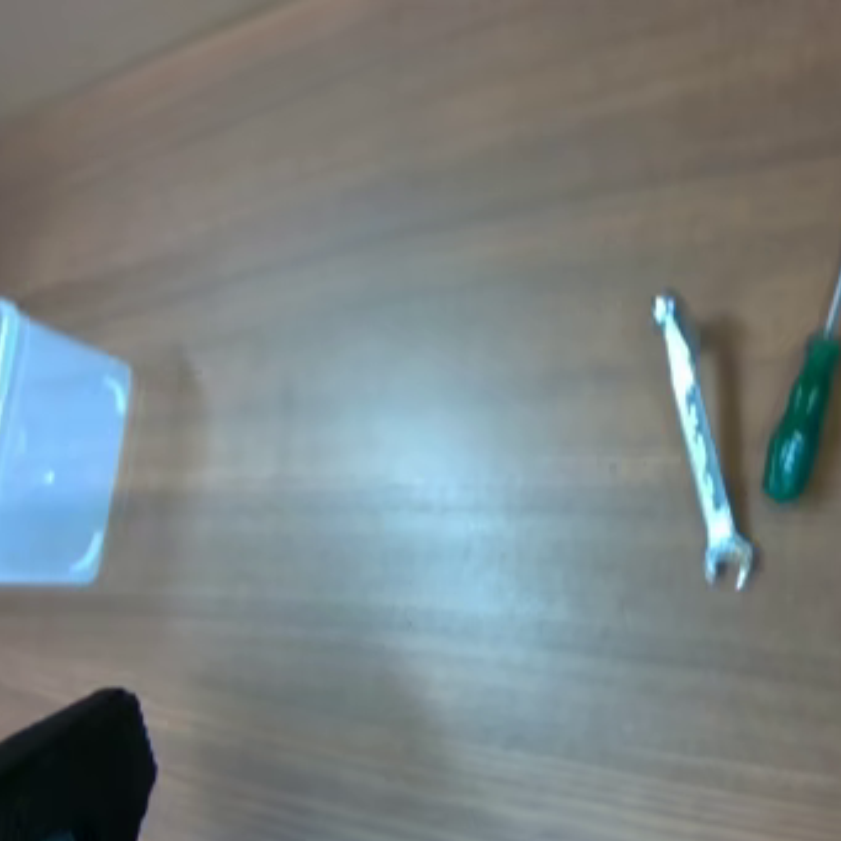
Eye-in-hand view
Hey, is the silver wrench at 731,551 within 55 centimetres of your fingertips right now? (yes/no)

yes

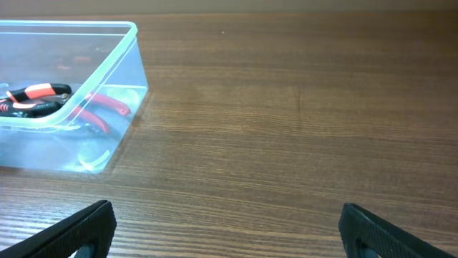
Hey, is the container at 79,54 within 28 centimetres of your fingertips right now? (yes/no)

no

